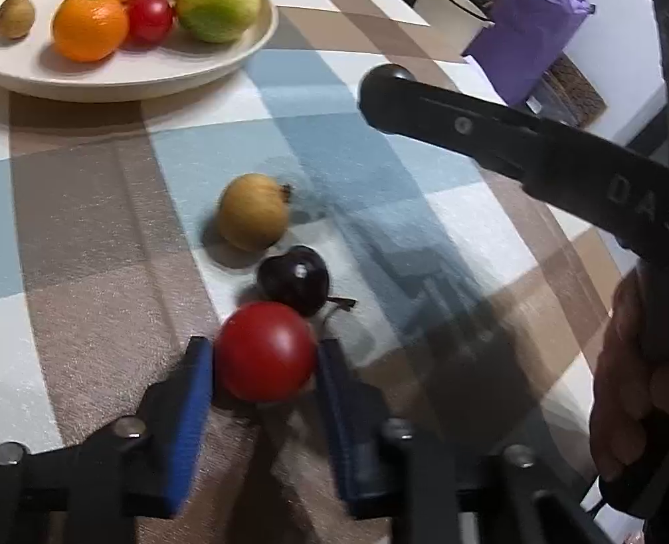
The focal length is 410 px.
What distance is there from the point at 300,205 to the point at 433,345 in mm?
86

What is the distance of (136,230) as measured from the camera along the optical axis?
14.1 centimetres

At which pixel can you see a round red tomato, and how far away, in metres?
[266, 351], 0.114 metres

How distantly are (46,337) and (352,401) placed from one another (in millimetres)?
100

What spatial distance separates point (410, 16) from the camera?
368 mm

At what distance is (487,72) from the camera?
4.101 ft

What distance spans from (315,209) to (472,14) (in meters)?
1.216

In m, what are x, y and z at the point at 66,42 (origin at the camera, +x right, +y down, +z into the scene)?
(-0.123, -0.110, 0.141)

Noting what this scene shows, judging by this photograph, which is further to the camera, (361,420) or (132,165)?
(132,165)

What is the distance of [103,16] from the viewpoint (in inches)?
5.65

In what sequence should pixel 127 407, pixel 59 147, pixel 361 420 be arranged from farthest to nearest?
pixel 59 147 > pixel 127 407 > pixel 361 420

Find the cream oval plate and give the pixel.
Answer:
[208, 60]

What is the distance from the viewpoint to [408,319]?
0.177 meters

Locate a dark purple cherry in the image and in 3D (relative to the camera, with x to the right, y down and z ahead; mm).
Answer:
(293, 280), at (-14, 3, 137)

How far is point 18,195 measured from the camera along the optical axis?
0.123m

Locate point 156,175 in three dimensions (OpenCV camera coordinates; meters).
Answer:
(-0.074, -0.040, 0.156)

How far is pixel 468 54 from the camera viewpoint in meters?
1.244

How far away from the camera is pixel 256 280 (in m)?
0.146

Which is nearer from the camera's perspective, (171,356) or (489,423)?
(171,356)

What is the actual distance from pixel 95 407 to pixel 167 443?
0.173 feet
